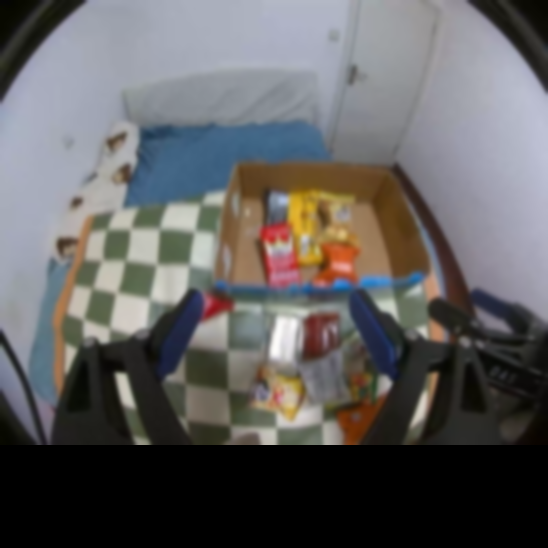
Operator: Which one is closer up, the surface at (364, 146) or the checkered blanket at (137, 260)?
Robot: The closer one is the checkered blanket at (137, 260).
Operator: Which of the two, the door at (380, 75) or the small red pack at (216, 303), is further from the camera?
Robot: Farther: the door
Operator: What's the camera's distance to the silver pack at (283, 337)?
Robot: It's about 305 millimetres away.
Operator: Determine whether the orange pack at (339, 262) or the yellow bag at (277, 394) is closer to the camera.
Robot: Pretty sure it's the yellow bag.
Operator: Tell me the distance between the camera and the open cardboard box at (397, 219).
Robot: It's about 367 millimetres away.
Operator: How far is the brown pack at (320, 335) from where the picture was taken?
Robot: The brown pack at (320, 335) sits about 308 millimetres away.
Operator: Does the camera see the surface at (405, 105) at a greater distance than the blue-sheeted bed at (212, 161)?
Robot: Yes.
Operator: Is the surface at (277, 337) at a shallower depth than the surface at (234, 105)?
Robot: Yes.
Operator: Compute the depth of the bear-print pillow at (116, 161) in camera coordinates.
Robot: That's 886 millimetres.
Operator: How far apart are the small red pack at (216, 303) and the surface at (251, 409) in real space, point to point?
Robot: They're about 185 millimetres apart.
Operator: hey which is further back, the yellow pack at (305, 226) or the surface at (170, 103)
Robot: The surface at (170, 103), it's more distant.
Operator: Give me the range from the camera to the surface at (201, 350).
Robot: About 280 millimetres from the camera.
